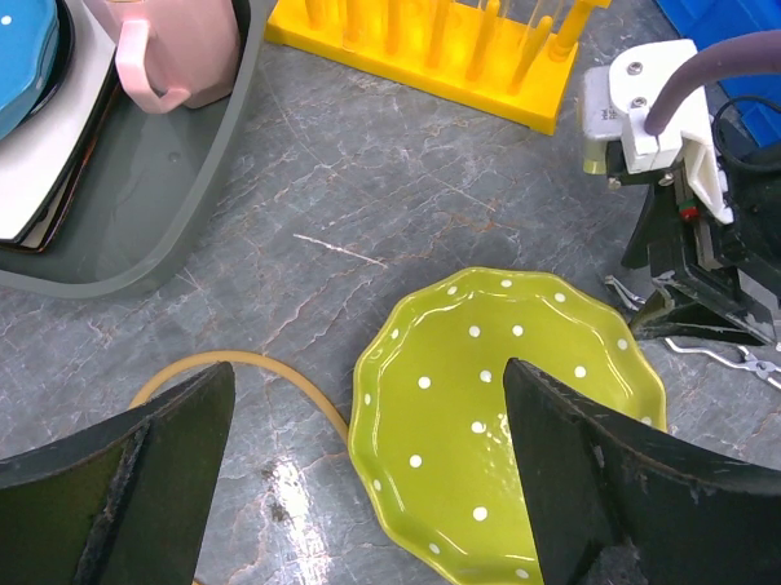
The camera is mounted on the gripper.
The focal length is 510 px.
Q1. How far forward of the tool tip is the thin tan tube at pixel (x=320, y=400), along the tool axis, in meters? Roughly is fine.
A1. approximately 0.08 m

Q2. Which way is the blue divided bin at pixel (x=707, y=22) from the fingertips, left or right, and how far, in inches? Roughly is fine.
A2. 10 in right

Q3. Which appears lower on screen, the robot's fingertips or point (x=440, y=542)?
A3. point (x=440, y=542)

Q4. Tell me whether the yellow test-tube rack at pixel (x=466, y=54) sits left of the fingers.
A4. no

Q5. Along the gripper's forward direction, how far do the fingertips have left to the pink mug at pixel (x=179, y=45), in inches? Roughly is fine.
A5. approximately 9 in

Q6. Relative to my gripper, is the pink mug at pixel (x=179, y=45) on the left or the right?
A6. left

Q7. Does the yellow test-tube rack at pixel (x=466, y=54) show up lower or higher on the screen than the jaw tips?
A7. higher

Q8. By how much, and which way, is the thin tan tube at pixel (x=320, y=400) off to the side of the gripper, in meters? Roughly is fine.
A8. 0.03 m left

